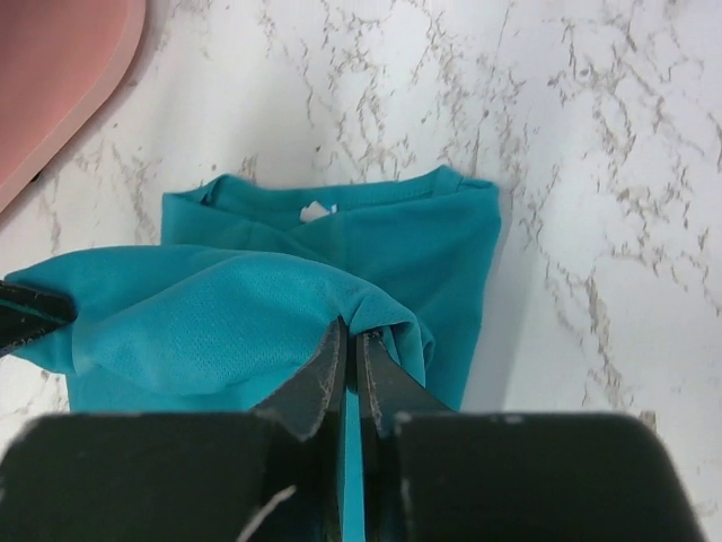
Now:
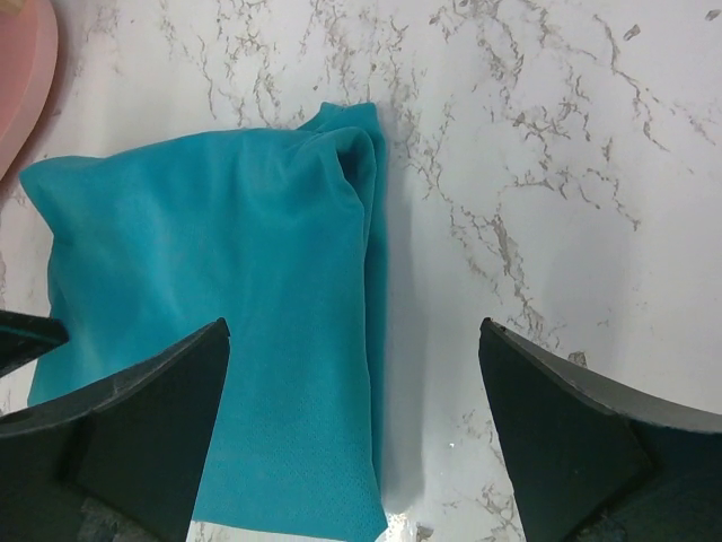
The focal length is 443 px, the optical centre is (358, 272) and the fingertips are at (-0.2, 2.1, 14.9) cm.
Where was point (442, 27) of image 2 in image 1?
[560, 91]
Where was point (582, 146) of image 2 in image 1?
[679, 231]
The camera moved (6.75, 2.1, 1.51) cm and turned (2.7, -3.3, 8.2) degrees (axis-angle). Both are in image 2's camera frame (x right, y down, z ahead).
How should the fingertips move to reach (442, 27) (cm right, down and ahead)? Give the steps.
Same point in image 1: (560, 91)
Lens distortion: small
With the camera's turn undone = (560, 91) rotated by (-2.7, 3.3, -8.2) degrees = (560, 82)
Disparity in x = 560 - 442 = 118 px
Pixels from centre = 560 - 358 = 202 px
Depth = (focal length × move right - pixels from centre × move ahead) / disparity = (443 × 6.75 - 202 × 1.51) / 118 = (2990.25 - 305.02) / 118 = 2685.23 / 118 = 22.8 cm
Right of the camera ≈ 4.4 cm
Down from the camera ≈ -12.8 cm
From the fingertips = (right, down, depth) - fingertips = (4.4, -12.8, 22.8) - (-0.2, 2.1, 14.9) = (4.6, -14.9, 7.9) cm
Between the fingers? no
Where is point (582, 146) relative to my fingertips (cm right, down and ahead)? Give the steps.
Same point in image 1: (679, 231)
Lens distortion: small
With the camera's turn undone = (679, 231) rotated by (-2.7, 3.3, -8.2) degrees = (709, 202)
Disparity in x = 709 - 582 = 127 px
Pixels from centre = 709 - 358 = 351 px
Depth = (focal length × move right - pixels from centre × move ahead) / disparity = (443 × 6.75 - 351 × 1.51) / 127 = (2990.25 - 530.01) / 127 = 2460.24 / 127 = 19.4 cm
Right of the camera = (x - centre x) × depth / focal length = (582 - 358) × 19.4 / 443 = 9.8 cm
Down from the camera = (y - centre y) × depth / focal length = (146 - 272) × 19.4 / 443 = -5.5 cm
From the fingertips = (right, down, depth) - fingertips = (9.8, -5.5, 19.4) - (-0.2, 2.1, 14.9) = (10.0, -7.6, 4.5) cm
Between the fingers? no
